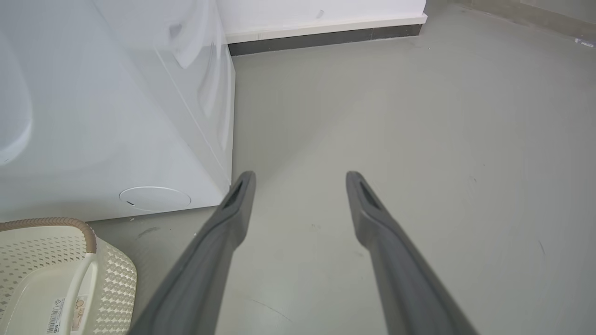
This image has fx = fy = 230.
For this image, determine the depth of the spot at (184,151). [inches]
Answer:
12.4 inches.
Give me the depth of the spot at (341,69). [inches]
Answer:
29.8 inches.
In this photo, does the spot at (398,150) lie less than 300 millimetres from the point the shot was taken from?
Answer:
No.
